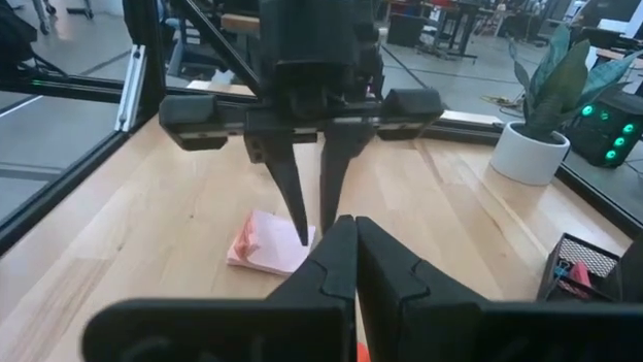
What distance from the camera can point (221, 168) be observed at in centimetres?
46.2

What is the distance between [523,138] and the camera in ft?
1.71

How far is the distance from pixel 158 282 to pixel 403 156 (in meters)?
0.42

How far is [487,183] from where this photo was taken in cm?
52.9

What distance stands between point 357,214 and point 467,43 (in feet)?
16.28

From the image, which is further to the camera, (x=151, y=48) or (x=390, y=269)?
(x=151, y=48)

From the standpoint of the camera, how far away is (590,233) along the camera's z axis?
44.6cm

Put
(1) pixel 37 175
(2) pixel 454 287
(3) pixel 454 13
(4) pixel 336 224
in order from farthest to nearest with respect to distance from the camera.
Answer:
(3) pixel 454 13 → (1) pixel 37 175 → (4) pixel 336 224 → (2) pixel 454 287

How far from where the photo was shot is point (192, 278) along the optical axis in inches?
11.73

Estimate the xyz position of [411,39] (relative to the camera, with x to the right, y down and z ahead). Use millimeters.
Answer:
(1283, -2006, 4728)

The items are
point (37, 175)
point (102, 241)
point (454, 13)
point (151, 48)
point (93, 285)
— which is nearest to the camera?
point (93, 285)

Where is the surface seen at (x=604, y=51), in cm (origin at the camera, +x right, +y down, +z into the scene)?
(263.3, -120.6, 308.0)

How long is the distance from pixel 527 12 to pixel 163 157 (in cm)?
484.1

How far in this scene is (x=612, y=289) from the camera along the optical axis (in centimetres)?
31.9

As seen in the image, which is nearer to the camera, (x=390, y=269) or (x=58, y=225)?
(x=390, y=269)

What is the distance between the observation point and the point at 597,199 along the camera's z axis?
50.4 centimetres

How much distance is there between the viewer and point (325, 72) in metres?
0.20

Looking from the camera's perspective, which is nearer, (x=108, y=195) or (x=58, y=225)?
(x=58, y=225)

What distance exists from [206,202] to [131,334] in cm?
37.6

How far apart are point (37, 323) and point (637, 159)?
13.255 feet

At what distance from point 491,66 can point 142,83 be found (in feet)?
17.12

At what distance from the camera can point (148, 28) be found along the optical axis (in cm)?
54.1

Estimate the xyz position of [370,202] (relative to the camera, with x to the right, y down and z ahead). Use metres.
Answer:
(0.064, 0.028, 0.441)
